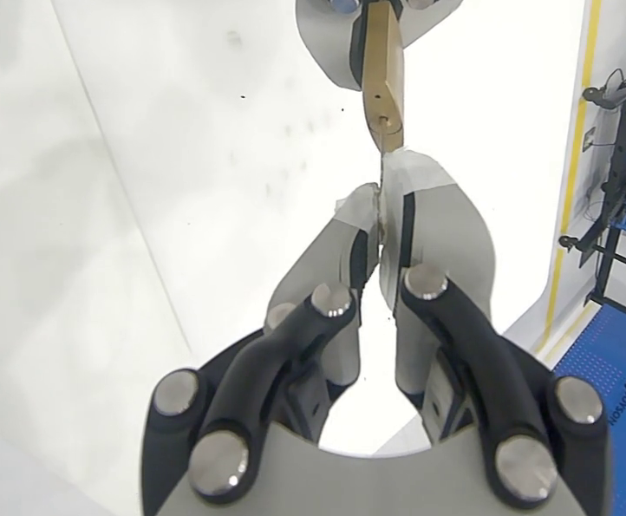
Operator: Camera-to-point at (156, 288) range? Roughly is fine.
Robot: 27 cm.
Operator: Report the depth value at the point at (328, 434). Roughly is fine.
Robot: 48 cm.
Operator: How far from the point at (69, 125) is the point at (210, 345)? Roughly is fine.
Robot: 18 cm.
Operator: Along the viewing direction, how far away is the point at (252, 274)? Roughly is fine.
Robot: 30 cm.
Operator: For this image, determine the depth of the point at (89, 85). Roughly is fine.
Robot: 19 cm.
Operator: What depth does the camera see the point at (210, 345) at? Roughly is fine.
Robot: 32 cm.
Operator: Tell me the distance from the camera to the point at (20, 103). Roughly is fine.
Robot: 18 cm.
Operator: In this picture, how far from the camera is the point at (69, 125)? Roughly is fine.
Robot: 20 cm.
